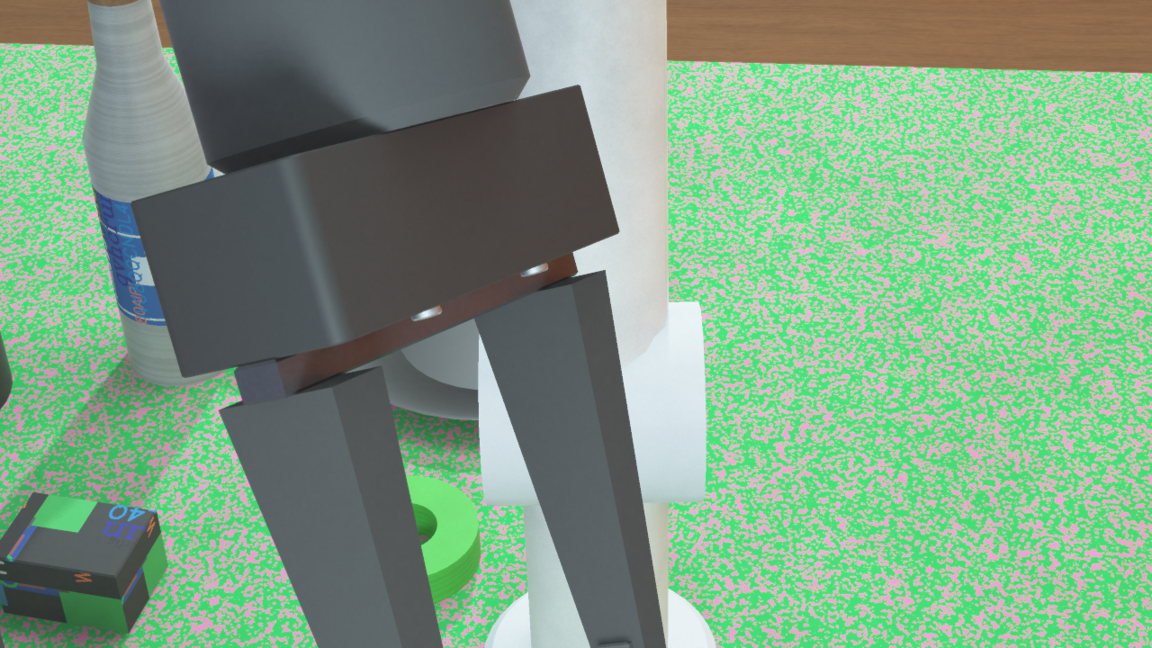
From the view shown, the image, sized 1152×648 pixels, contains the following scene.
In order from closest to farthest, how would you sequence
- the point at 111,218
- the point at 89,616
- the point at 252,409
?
the point at 252,409 → the point at 89,616 → the point at 111,218

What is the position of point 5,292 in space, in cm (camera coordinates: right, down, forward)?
(-32.1, -1.8, 107.0)

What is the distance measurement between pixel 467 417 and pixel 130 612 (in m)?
0.191

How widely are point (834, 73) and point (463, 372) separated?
385 millimetres

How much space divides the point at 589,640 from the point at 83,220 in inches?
32.82

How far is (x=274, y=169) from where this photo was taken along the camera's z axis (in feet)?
0.895

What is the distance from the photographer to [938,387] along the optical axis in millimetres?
981

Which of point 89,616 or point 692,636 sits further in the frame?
point 89,616

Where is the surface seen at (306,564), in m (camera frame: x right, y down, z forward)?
(-0.041, 0.037, 0.291)

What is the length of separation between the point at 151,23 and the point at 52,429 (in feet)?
0.721

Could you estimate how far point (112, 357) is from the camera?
1019mm

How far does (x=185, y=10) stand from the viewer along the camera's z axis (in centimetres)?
29.7

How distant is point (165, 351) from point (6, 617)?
174 millimetres

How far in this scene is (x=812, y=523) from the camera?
2.960ft

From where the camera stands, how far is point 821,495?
918mm

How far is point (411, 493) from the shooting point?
0.898 m

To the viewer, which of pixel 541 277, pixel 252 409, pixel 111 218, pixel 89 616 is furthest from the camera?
pixel 111 218

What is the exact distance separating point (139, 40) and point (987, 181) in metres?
0.512

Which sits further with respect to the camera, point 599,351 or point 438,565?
point 438,565

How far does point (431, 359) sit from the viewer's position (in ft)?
3.294

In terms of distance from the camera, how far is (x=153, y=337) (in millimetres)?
980

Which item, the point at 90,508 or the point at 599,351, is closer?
the point at 599,351

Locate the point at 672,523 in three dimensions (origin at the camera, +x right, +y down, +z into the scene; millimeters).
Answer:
(46, 95, 905)
